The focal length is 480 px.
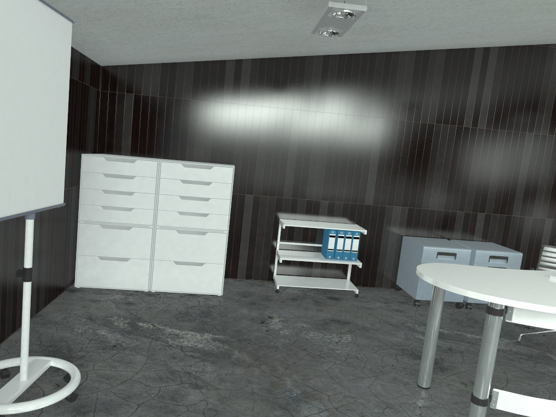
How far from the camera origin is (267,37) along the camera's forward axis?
3.87 m

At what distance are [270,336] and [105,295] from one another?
5.06ft

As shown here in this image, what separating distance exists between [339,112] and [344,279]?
171cm

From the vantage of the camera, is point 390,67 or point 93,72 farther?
point 390,67

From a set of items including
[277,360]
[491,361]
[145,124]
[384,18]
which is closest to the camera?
[491,361]

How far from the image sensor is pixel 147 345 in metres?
3.15

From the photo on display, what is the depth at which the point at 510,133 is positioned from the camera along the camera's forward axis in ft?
16.4

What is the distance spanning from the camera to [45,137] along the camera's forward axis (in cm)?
230

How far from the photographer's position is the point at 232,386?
2.71 metres

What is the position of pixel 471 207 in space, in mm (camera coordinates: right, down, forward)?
(2029, -9, 5061)

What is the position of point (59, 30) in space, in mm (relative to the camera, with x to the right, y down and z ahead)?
(-1068, -872, 2353)

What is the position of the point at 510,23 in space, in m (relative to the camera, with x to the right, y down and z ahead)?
(1.89, -1.50, 3.91)

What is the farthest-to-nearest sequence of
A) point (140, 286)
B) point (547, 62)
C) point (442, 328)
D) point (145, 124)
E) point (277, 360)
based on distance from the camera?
point (547, 62) → point (145, 124) → point (140, 286) → point (442, 328) → point (277, 360)

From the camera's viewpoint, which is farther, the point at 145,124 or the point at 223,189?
the point at 145,124

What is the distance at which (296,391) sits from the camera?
107 inches

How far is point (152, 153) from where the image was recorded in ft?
15.4

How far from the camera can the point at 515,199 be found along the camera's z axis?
16.7 ft

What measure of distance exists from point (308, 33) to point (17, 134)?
2.48 meters

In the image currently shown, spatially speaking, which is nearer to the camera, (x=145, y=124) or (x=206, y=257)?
(x=206, y=257)

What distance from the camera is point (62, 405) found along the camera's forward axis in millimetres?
2373

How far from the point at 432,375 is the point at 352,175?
2.30 m

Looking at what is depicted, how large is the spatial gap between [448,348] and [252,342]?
1463 mm

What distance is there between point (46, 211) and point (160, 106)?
1.62 meters
